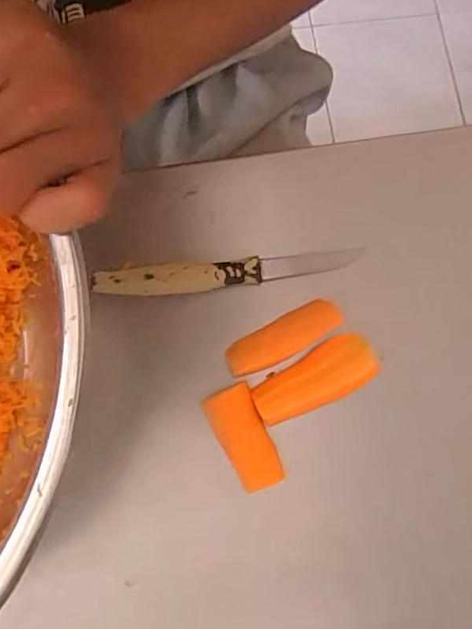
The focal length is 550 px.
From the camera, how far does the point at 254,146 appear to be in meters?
0.420

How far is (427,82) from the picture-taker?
1.242 metres

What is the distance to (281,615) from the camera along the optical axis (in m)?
1.409

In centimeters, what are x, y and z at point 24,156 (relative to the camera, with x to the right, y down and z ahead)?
(-7.7, -5.9, 19.7)

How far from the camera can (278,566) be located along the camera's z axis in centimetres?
146.4

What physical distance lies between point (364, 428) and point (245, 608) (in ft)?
1.764

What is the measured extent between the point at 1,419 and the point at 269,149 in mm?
268

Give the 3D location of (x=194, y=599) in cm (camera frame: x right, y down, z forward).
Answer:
(-10.8, 70.7, 144.8)

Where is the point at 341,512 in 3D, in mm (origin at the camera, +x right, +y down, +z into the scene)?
(261, 488, 1438)

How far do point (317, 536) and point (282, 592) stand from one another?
0.515 feet

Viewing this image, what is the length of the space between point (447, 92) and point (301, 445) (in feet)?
3.057

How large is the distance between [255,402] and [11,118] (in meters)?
0.191

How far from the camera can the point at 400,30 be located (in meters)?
1.274

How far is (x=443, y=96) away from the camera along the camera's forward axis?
1.215 metres

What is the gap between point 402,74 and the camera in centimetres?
127.7

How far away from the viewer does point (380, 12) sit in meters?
1.299

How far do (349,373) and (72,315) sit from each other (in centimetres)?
16.4

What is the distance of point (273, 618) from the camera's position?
1.404 m
